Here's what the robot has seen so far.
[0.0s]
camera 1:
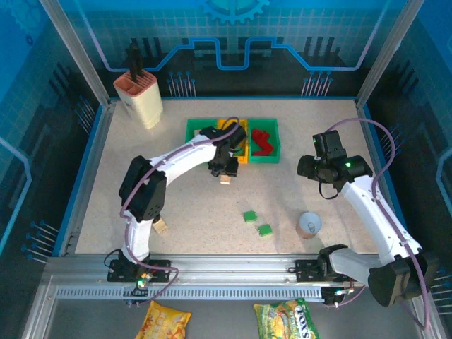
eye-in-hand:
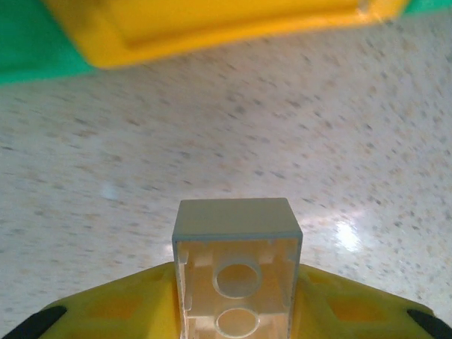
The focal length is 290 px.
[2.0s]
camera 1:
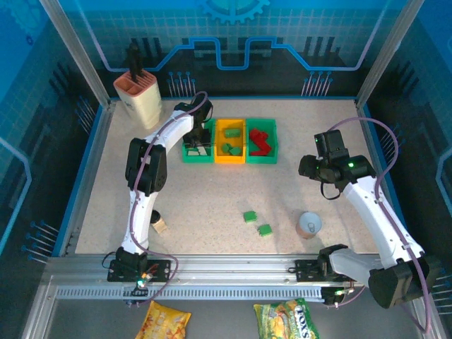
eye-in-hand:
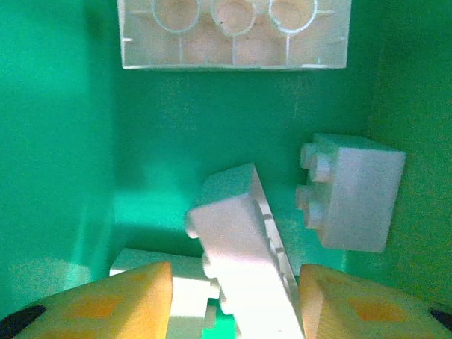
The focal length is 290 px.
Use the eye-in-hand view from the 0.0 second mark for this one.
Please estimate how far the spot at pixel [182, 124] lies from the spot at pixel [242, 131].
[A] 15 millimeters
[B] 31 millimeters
B
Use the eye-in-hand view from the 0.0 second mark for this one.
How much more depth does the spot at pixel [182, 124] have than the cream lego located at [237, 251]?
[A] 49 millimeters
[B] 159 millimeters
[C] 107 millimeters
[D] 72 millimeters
D
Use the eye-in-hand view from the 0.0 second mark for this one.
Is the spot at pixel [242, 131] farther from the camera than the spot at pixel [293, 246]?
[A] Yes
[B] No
A
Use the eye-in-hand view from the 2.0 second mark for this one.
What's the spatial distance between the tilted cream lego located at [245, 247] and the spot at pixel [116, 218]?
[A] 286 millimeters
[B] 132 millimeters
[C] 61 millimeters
C
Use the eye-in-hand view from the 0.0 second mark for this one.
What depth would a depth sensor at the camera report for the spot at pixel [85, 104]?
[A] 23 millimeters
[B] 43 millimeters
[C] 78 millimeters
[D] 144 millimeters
D
